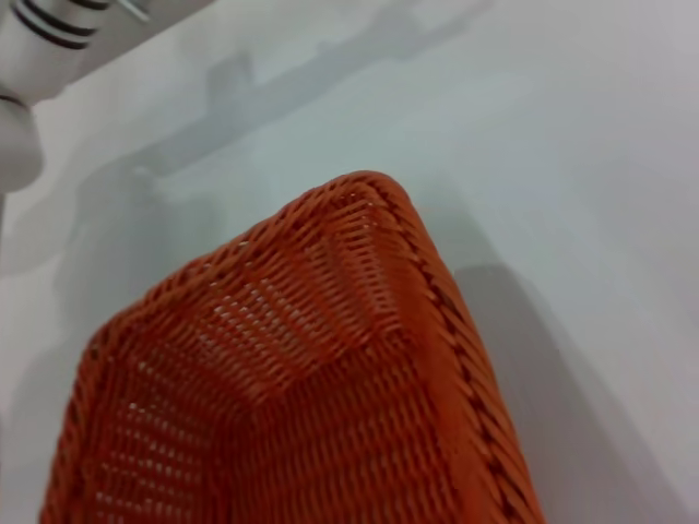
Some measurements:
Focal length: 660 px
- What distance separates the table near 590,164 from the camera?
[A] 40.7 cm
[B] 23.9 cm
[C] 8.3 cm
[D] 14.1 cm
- [A]
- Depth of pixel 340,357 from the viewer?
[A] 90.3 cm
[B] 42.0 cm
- [B]
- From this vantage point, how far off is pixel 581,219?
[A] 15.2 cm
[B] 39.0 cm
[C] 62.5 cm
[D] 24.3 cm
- [B]
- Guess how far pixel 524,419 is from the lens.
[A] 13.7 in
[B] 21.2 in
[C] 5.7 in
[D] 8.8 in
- [A]
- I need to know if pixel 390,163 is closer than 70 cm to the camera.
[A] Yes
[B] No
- [A]
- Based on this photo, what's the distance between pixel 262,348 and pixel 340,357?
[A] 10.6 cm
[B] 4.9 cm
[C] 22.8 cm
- [B]
